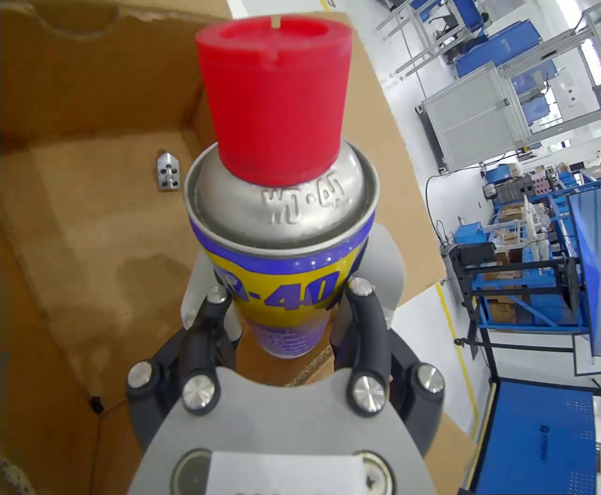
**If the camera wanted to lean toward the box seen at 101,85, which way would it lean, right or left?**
left

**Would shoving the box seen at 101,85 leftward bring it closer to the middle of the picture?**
no

